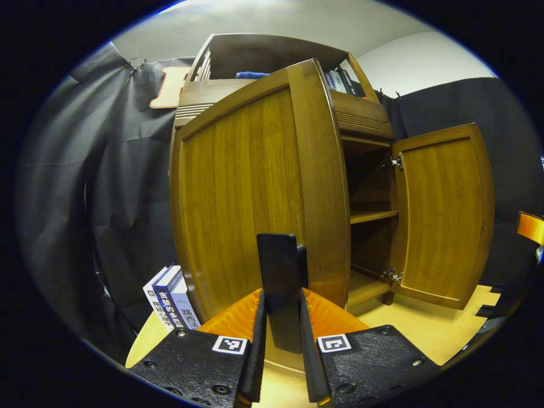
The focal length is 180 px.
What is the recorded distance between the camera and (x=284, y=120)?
141 millimetres

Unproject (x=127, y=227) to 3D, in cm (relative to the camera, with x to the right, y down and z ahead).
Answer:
(-52.9, 9.2, 49.9)

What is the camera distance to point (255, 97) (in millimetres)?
154

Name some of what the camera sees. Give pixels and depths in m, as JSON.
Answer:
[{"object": "books", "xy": [170, 304], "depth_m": 0.284}]

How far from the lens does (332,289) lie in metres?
0.114

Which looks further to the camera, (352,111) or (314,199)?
(352,111)

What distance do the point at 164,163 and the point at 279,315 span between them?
0.694 metres

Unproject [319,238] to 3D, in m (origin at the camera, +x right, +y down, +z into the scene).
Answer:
(0.033, 0.027, 0.120)

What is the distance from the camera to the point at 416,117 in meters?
0.673

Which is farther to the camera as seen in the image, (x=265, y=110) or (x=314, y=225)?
(x=265, y=110)

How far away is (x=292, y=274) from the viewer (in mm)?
104

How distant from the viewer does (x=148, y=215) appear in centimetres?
56.4

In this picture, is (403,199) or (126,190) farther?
(126,190)

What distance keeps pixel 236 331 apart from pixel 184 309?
32.9 centimetres

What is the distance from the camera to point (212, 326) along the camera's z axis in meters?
0.073

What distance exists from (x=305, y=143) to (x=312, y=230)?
2.81 inches

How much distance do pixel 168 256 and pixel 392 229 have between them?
783mm

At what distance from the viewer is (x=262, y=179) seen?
15.4 centimetres
